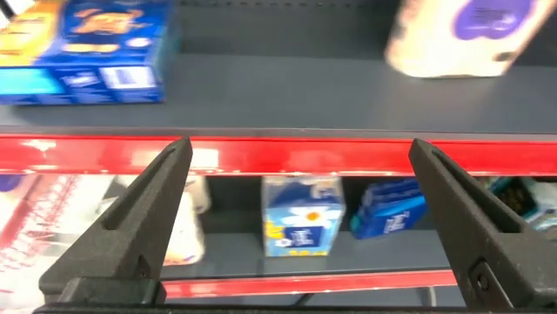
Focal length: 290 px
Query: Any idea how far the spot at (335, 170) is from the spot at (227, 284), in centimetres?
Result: 42.9
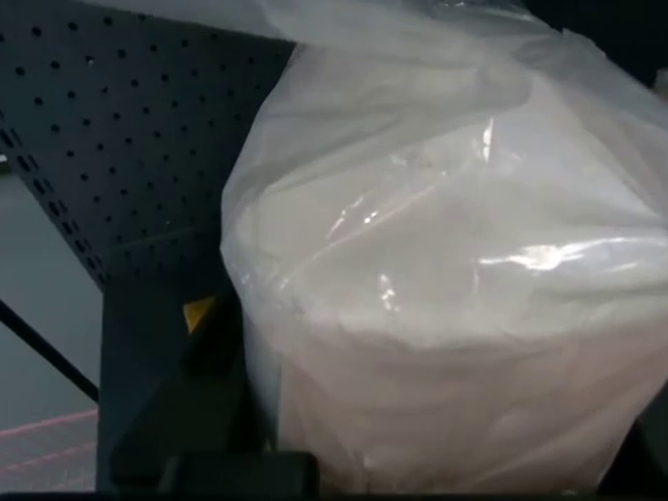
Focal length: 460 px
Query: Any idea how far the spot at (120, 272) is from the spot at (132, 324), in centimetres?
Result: 7.5
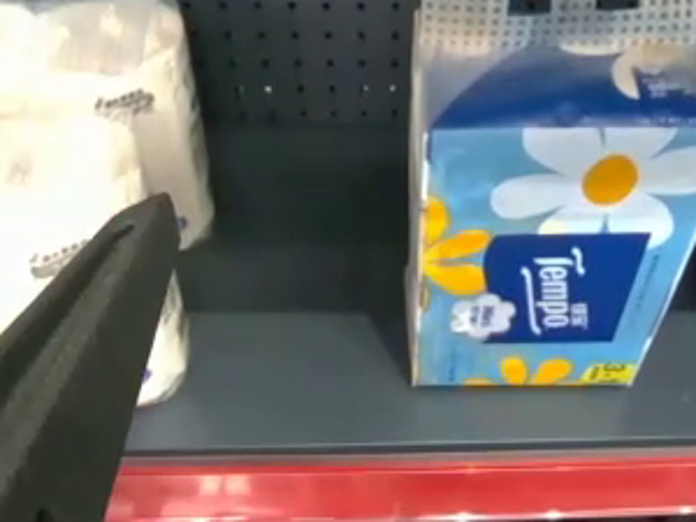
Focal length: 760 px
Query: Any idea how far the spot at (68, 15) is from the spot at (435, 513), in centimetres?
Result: 36.2
